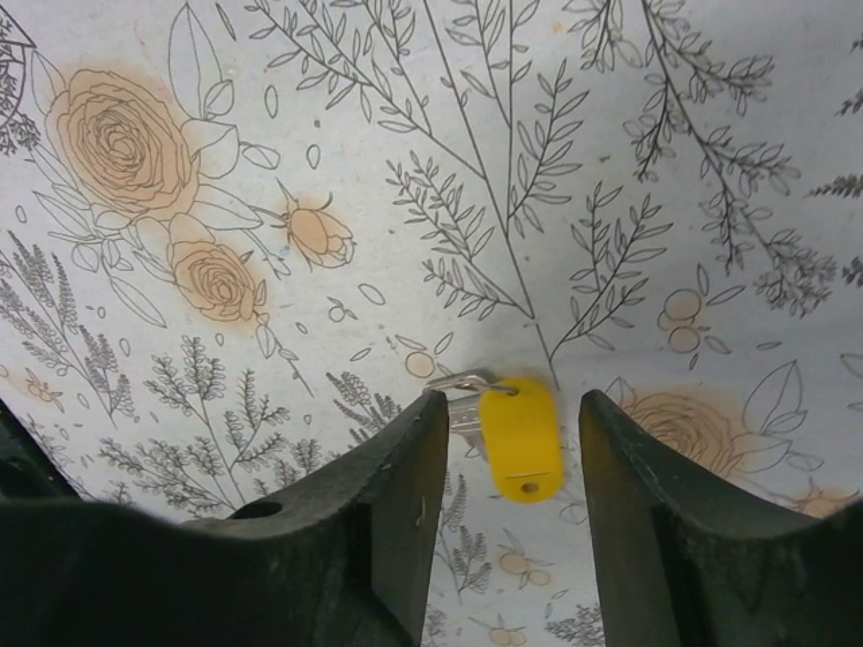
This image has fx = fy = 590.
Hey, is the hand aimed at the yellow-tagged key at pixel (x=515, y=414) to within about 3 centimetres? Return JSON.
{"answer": true}
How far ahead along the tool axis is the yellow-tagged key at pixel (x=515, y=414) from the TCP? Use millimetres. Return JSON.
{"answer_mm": 8}
